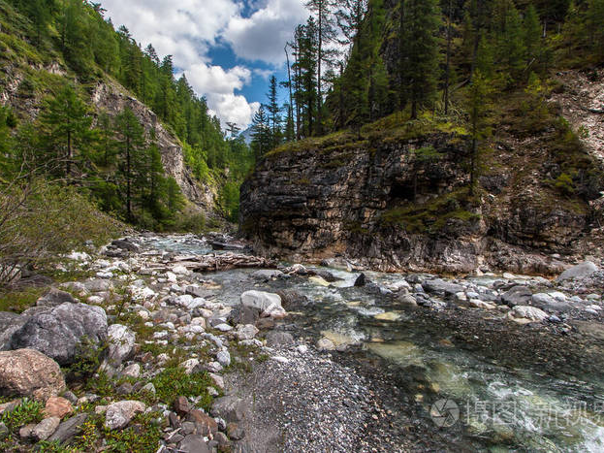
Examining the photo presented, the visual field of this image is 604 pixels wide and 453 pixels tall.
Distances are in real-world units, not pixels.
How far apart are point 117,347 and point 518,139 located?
1079 inches

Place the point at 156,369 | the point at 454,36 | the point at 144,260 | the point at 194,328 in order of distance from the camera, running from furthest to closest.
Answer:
the point at 454,36 → the point at 144,260 → the point at 194,328 → the point at 156,369

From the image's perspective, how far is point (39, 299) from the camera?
616cm

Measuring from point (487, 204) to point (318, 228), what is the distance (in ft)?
41.0

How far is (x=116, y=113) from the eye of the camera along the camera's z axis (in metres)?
44.5

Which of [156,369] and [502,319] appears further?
[502,319]

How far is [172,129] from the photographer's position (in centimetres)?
5817

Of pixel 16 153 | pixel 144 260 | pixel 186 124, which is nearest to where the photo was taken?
pixel 144 260

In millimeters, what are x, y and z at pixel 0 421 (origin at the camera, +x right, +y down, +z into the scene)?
(-3232, 2089, 2763)

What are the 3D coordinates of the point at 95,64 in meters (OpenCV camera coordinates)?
(-38.89, -30.57, 48.26)

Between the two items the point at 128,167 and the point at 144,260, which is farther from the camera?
the point at 128,167

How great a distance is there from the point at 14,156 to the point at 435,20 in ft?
123

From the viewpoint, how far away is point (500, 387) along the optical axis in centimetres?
531

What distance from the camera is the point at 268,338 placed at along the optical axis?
6.99 metres

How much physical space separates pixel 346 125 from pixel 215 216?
37.7 metres

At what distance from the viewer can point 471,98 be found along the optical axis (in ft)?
59.9

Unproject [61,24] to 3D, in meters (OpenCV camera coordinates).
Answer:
(-43.39, -36.47, 46.32)

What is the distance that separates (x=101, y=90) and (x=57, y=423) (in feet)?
191

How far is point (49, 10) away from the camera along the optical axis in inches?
1862

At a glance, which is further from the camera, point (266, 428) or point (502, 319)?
point (502, 319)

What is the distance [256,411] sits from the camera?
4291 millimetres

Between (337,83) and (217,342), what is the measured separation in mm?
31617

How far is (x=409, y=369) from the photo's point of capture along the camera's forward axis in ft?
19.6
